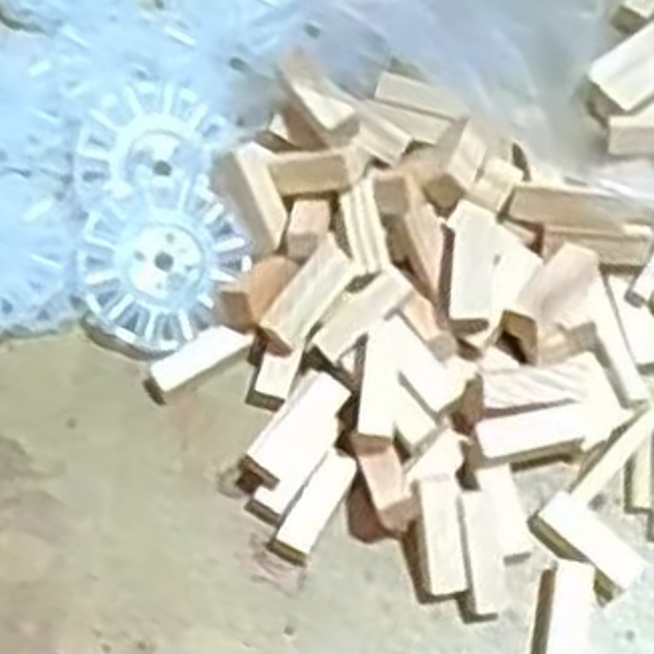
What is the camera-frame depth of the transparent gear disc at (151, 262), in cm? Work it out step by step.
Opposite edges: (76, 268), (243, 268)
Actual span parallel to the image plane: about 3.9 cm
Apparent span = 243 - 76 = 167 px
Focal length: about 1310 px
Depth = focal length * actual span / apparent span = 1310 * 3.9 / 167 = 30.6 cm
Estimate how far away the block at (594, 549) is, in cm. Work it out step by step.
Opposite edges: (544, 504), (634, 584)
Actual span parallel to the image plane: about 2.7 cm
Apparent span = sqrt((634 - 544)^2 + (584 - 504)^2) = 120 px
Depth = focal length * actual span / apparent span = 1310 * 2.7 / 120 = 29.5 cm
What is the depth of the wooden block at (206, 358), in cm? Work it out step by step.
Opposite edges: (147, 390), (251, 332)
Actual span parallel to the image plane: about 2.7 cm
Apparent span = sqrt((251 - 147)^2 + (390 - 332)^2) = 119 px
Depth = focal length * actual span / apparent span = 1310 * 2.7 / 119 = 29.7 cm
